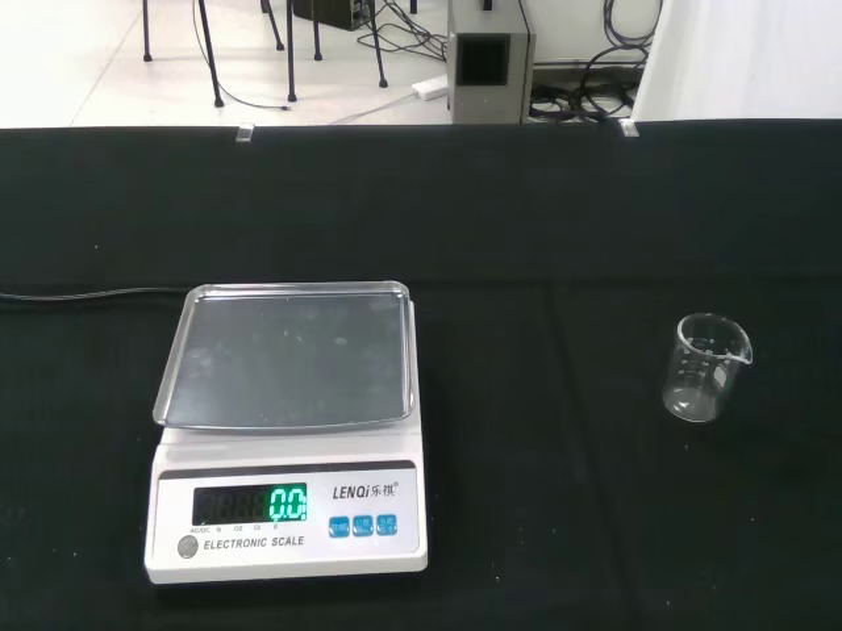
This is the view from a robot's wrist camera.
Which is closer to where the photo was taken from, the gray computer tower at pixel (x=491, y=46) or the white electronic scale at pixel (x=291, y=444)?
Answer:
The white electronic scale.
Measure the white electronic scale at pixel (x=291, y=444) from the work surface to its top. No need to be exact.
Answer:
74mm.
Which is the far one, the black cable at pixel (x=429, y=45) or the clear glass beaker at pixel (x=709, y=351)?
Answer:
The black cable.
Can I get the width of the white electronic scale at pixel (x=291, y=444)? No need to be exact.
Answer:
184mm.
